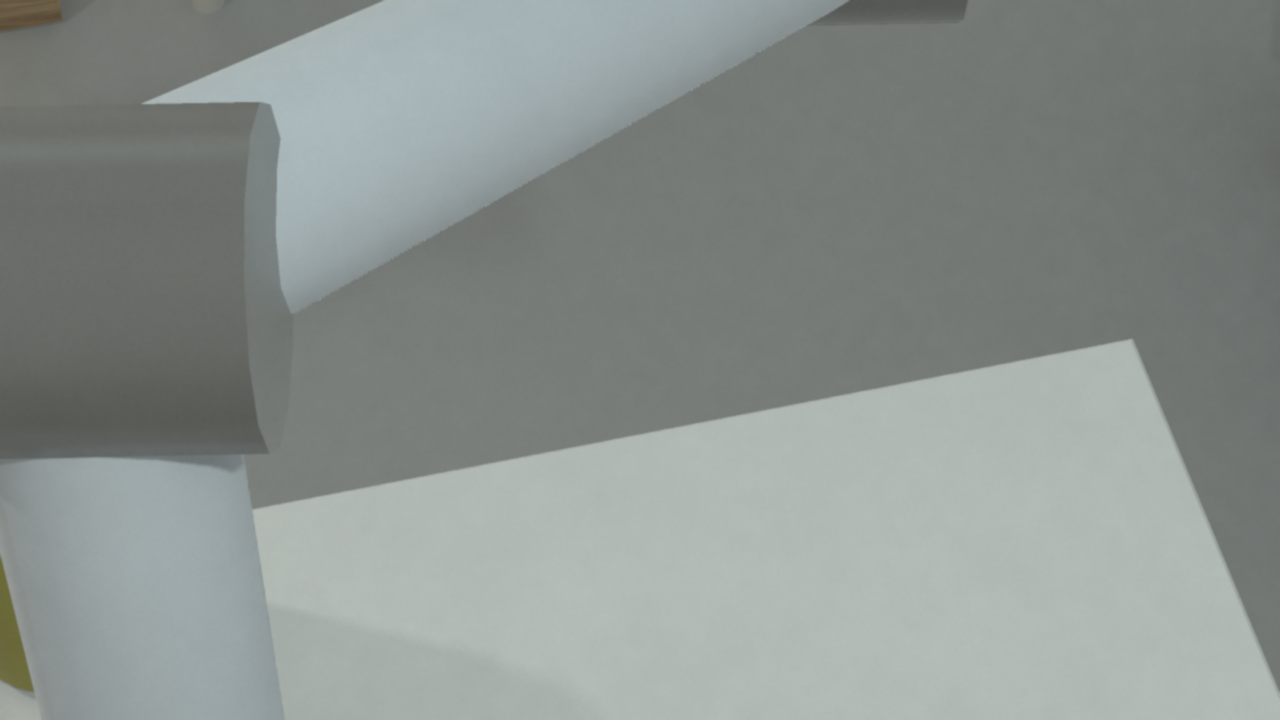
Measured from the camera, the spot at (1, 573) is 1026 mm away.
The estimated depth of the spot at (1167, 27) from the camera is 2338 mm.
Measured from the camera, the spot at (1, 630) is 1063 mm away.
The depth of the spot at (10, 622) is 1057 mm.
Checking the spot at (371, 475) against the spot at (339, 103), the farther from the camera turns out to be the spot at (371, 475).
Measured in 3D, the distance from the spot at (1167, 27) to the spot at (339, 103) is 1887 mm.
